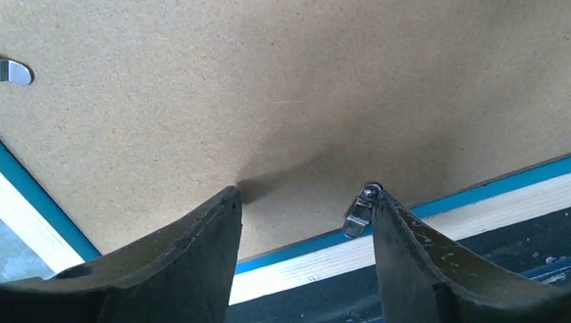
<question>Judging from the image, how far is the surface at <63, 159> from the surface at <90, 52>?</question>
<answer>4.9 cm</answer>
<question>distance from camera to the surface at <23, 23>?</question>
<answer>14.7 cm</answer>
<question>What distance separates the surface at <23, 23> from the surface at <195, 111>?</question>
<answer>6.2 cm</answer>
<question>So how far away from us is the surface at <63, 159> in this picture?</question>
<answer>17.5 cm</answer>
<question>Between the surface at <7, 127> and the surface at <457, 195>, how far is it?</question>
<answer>17.6 cm</answer>
